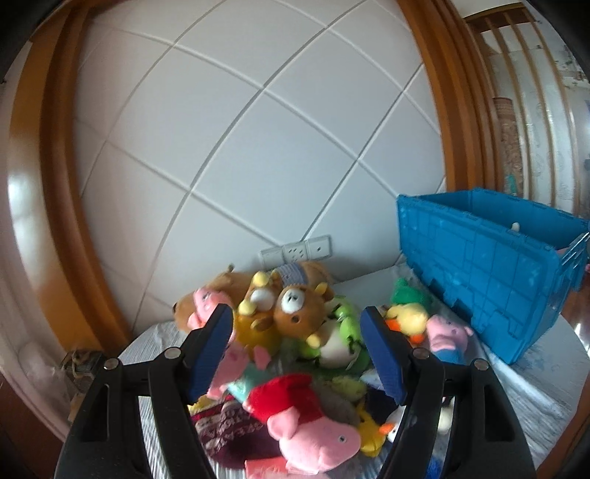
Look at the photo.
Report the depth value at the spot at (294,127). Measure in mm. 690 millimetres.
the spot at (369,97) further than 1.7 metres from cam No.
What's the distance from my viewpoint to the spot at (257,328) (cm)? 42.8 centimetres.
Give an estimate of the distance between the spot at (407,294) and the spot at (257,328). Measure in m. 0.376 metres.
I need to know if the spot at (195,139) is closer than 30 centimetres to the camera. No.
